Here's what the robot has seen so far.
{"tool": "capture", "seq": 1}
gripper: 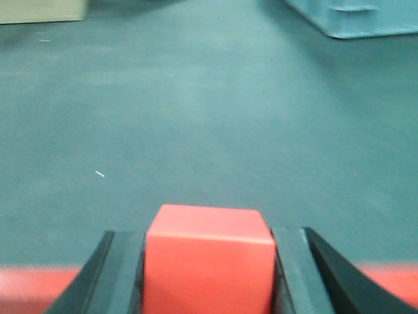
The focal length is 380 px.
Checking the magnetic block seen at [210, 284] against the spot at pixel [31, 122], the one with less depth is the magnetic block seen at [210, 284].
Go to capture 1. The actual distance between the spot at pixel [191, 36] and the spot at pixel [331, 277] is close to 95.8 centimetres.
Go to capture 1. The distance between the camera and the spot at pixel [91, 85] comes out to 75.8 centimetres.
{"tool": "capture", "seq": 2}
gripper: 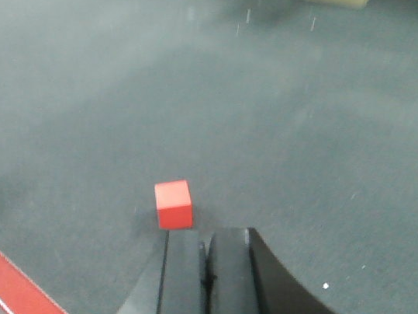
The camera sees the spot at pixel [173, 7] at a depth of 107.4 centimetres.
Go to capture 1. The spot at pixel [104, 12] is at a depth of 115.4 centimetres.
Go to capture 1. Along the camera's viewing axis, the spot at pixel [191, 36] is 97.7 centimetres out.
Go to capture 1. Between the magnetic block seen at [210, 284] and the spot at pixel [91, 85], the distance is 72.6 centimetres.
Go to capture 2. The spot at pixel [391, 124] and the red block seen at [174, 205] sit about 37.0 centimetres from each other.
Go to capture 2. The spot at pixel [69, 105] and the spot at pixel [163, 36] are 34.4 centimetres apart.
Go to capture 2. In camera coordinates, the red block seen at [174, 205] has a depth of 39.3 centimetres.
